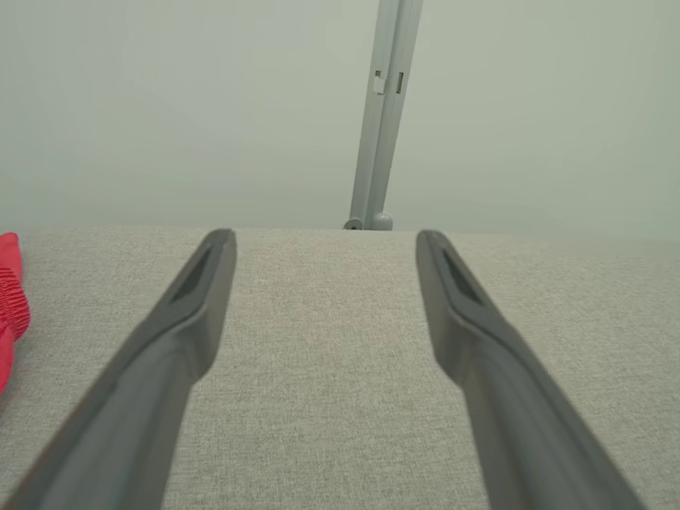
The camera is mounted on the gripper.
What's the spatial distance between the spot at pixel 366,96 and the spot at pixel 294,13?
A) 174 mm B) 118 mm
A)
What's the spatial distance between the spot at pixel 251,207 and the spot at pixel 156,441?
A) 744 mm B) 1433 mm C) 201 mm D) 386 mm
A)
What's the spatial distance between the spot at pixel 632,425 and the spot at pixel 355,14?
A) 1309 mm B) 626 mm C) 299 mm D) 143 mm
B)
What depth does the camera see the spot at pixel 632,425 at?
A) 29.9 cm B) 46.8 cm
A)
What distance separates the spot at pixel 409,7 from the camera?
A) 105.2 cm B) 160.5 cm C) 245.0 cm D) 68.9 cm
D)
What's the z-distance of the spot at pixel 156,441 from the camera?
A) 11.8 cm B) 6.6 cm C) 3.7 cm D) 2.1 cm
B)
